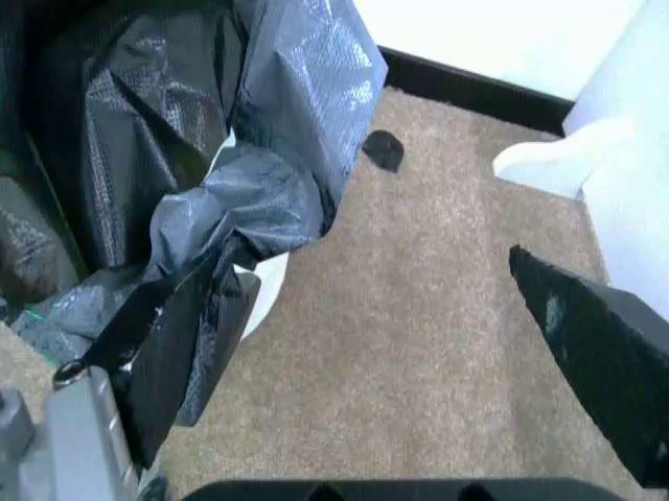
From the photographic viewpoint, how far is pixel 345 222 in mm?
465

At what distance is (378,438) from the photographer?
0.36 meters

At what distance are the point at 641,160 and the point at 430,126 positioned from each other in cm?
28.3

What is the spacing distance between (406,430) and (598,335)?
0.31 m

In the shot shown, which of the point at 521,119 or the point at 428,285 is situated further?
the point at 521,119

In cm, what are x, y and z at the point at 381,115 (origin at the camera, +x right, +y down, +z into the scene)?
(8.1, -17.0, 56.0)

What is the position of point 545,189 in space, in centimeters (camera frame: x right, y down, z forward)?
(35.0, -7.7, 55.3)

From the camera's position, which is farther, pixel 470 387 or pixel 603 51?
pixel 603 51

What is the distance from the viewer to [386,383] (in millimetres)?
383

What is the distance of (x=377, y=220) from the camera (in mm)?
475

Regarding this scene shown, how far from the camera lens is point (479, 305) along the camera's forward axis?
1.470 feet

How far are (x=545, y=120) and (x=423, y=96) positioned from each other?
222 millimetres

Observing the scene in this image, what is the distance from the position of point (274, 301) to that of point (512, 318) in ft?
1.02

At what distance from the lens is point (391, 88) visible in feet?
1.93

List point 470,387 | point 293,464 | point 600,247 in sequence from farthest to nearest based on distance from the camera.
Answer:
point 600,247
point 470,387
point 293,464

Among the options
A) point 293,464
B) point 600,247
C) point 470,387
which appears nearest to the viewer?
point 293,464

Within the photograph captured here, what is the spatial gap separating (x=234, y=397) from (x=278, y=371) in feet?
0.16

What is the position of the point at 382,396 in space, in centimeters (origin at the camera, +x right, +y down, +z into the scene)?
(5.6, 12.0, 37.6)

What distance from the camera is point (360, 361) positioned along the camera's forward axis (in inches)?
15.30

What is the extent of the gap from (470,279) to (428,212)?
9.3 cm

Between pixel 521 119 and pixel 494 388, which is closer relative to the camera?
pixel 494 388

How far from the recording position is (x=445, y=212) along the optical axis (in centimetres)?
50.1

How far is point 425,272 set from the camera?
45.5cm
